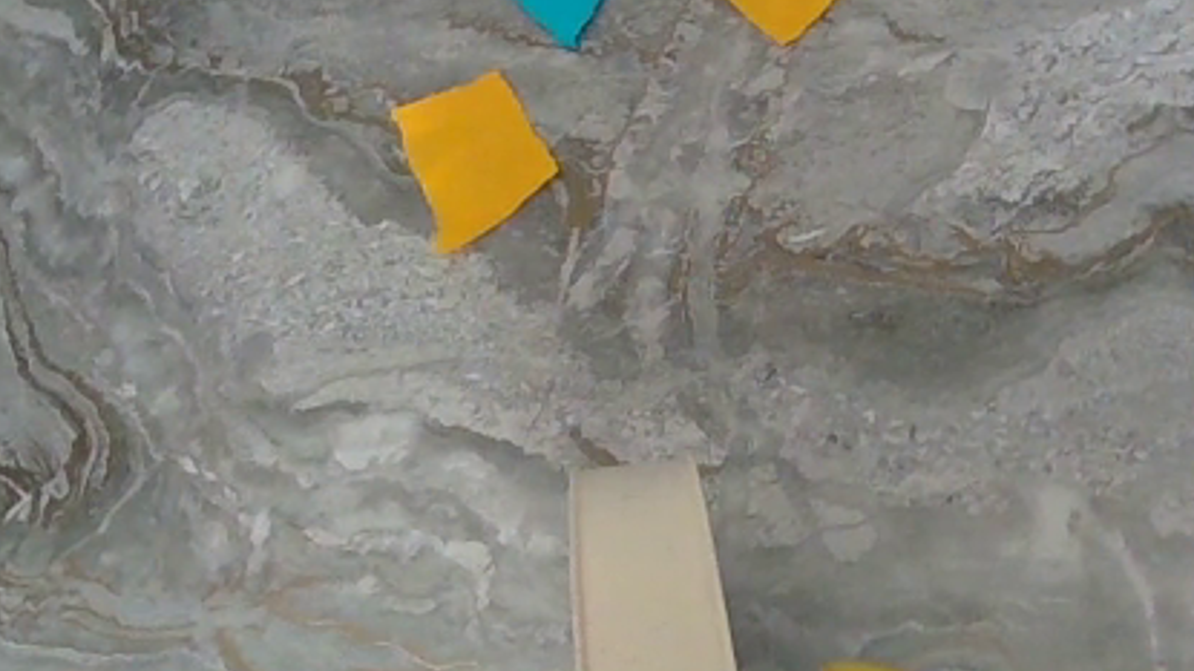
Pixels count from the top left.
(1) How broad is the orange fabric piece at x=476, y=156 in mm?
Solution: About 36 mm, judging by the image.
